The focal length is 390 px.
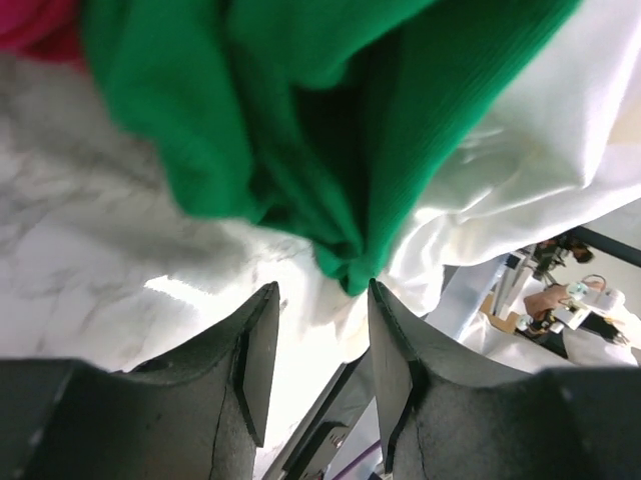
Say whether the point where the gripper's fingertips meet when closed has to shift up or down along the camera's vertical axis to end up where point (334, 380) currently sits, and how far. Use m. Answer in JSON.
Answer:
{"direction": "down", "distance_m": 0.096}

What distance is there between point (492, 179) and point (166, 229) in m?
0.095

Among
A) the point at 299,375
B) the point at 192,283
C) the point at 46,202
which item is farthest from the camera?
the point at 299,375

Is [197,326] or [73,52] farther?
[197,326]

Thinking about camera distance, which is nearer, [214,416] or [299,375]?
[214,416]

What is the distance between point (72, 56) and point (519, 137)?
9.1cm

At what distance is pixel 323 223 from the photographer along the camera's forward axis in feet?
0.343

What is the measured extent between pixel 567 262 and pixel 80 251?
21.620 ft

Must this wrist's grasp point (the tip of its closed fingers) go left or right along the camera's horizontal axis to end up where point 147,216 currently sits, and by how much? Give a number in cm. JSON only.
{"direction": "left", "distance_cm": 5.0}

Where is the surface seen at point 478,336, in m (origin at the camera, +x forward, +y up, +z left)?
(1.182, -0.288, -0.460)

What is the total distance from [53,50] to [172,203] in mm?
53

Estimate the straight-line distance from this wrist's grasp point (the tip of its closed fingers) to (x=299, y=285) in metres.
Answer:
0.054

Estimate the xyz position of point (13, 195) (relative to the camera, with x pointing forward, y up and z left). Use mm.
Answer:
(84, 10, 68)

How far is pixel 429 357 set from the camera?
3.01 inches

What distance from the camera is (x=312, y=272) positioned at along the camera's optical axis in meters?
0.206

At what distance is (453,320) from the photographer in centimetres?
65.4

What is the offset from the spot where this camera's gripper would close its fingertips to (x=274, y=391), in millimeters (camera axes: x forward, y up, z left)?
(92, -74, 30)

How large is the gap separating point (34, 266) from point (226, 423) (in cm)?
6.4

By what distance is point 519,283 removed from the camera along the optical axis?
1.059 m

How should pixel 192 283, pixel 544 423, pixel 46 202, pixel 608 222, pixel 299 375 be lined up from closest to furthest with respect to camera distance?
pixel 544 423, pixel 46 202, pixel 192 283, pixel 299 375, pixel 608 222

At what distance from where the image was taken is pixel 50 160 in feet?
0.284

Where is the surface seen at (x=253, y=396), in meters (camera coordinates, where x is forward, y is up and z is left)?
(0.095, -0.038, 0.018)

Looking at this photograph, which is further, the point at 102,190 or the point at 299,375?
the point at 299,375

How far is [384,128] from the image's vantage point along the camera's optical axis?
0.073 metres

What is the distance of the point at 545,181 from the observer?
87 millimetres

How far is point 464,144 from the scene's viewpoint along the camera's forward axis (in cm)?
10.1

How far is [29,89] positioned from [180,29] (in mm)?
44
